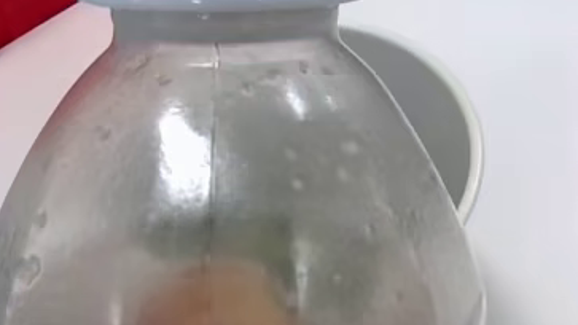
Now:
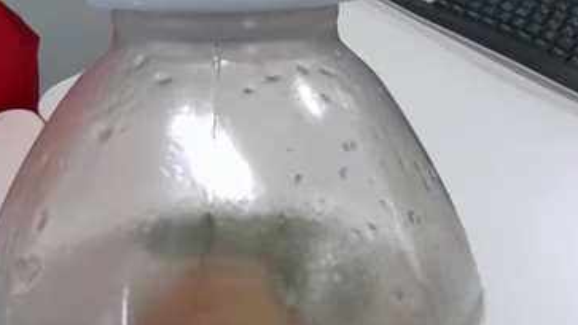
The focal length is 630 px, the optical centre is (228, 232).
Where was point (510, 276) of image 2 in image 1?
[512, 75]
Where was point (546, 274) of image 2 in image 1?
[544, 71]
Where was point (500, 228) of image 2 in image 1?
[506, 40]
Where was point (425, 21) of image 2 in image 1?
out of view
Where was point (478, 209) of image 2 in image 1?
[488, 27]
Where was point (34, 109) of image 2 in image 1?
out of view
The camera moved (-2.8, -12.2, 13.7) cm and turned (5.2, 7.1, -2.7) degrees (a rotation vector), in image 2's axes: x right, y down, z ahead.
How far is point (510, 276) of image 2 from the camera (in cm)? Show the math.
Match in image 1: (512, 75)
Lens distortion: small
Corrected for the turn = (512, 75) rotated by (-5.2, -7.1, 2.7) degrees = (424, 151)
Parallax in y = 151 − 276 = -125 px
Pixels from centre = 151 − 232 = -81 px
Depth = (focal length × move down − pixels from centre × move ahead) / parallax = (630 × (-12.2) − (-81) × 13.7) / (-125) = (-7686 − (-1109.7)) / (-125) = -6576.3 / (-125) = 52.6 cm
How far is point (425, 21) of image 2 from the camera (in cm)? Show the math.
Match in image 1: out of view, so can't triangulate
Depth ≈ 74.5 cm
